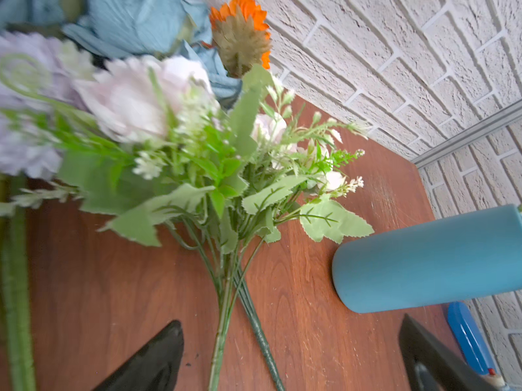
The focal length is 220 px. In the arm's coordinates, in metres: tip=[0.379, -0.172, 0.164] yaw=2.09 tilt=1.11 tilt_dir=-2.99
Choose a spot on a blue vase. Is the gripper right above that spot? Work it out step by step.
Blue vase: at (468, 255)
Spot straight below the gripper: (193, 336)
Error right in the image ≈ 0.197 m
Error up in the image ≈ 0.061 m
Image right, in the arm's axes = (cos(yaw), sin(yaw)) = (cos(2.09), sin(2.09)) = (-0.496, 0.868)
Image up, in the arm's axes = (-sin(yaw), cos(yaw)) = (-0.868, -0.496)
Move = error right × image right + error up × image up = 0.197 × (-0.496, 0.868) + 0.061 × (-0.868, -0.496) = (-0.151, 0.141) m
Target = tip + move = (0.379, -0.172) + (-0.151, 0.141) = (0.228, -0.031) m
Distance to move = √((-0.151)² + 0.141²) = 0.207 m
Lined up (within 0.02 m)? 0.207 ≥ 0.02, so no
